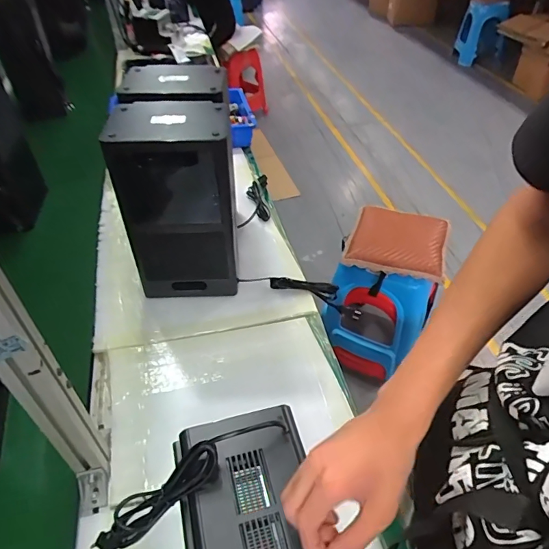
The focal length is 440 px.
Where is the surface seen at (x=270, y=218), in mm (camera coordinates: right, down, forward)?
(-9, -140, 1094)

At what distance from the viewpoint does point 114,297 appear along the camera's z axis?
888 mm

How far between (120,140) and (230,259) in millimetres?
296

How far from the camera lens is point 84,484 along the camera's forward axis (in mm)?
622

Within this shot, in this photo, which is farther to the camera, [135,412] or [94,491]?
[135,412]

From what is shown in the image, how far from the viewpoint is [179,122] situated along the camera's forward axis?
2.350 ft

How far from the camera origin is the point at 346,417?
2.323ft

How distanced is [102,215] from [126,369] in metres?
0.47

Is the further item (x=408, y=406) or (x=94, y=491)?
(x=94, y=491)

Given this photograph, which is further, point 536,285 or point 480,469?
point 536,285

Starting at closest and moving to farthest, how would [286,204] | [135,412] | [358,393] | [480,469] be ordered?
[480,469] → [135,412] → [358,393] → [286,204]

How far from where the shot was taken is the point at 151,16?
198.3 centimetres

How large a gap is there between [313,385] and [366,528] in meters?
0.40

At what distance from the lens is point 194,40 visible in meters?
2.09

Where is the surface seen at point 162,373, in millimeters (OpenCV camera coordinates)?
(-198, 175, 771)

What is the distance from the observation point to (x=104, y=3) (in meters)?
1.95

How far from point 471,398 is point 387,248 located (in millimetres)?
948

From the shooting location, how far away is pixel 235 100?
4.988ft

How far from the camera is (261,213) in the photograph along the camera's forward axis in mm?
1107

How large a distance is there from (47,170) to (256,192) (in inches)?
27.41

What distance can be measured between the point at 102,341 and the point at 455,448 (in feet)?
2.10

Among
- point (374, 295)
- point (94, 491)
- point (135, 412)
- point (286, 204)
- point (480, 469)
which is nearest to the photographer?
point (480, 469)

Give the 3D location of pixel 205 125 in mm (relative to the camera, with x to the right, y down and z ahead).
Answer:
(-109, -237, 694)
